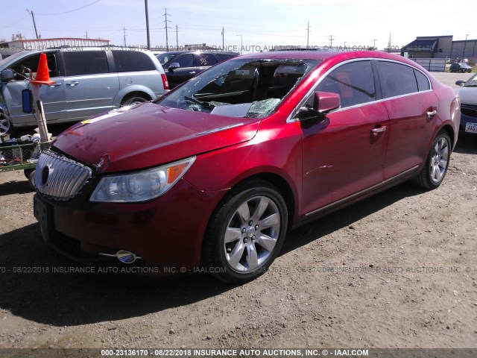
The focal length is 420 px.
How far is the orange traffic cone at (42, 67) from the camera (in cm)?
476.2
